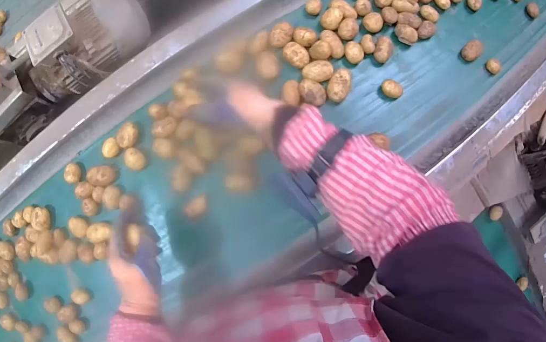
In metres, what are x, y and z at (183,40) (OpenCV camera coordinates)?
(-0.154, -0.232, 0.540)

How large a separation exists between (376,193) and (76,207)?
52.8 centimetres

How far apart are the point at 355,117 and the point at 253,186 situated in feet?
0.750

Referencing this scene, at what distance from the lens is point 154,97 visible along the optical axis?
0.578 meters

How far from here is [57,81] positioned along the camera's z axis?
0.491 m

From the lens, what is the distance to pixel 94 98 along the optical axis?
539mm

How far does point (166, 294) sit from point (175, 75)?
15.93 inches

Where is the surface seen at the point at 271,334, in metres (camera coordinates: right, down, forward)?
(0.001, 0.137, 0.256)

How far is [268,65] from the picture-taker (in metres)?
0.564

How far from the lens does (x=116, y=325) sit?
1.191 feet

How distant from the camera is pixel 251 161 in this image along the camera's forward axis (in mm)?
546

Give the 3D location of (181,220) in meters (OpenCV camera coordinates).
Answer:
(-0.160, 0.089, 0.569)

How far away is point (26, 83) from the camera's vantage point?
0.491 m

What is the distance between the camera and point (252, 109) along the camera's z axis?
425mm

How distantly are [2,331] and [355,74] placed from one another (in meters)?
0.963

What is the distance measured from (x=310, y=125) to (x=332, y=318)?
0.214 m

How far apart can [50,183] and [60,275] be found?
19.2cm

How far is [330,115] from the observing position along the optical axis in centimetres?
60.0
